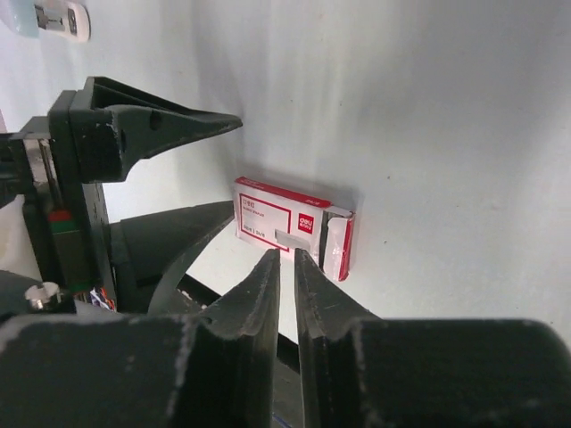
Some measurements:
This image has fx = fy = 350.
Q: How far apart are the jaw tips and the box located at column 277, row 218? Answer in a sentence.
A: The Euclidean distance from the gripper fingertips to the box located at column 277, row 218 is 48 mm.
